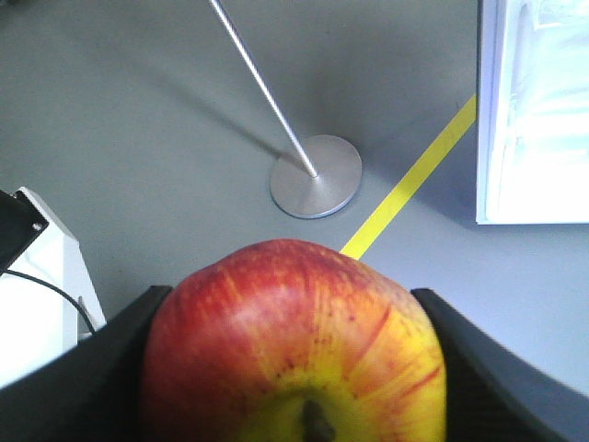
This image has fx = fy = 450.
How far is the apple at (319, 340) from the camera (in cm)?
9.5
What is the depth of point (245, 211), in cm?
135.4
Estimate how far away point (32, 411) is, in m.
0.07
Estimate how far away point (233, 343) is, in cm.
8.7
